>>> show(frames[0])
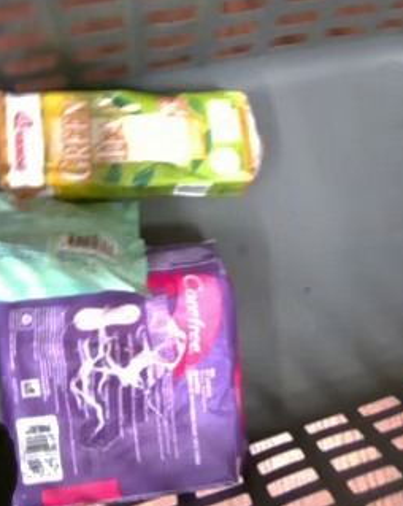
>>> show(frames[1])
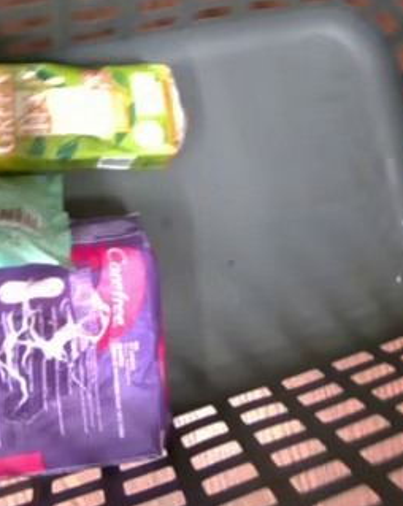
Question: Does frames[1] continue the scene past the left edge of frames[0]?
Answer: no

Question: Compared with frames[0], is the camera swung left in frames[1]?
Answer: no

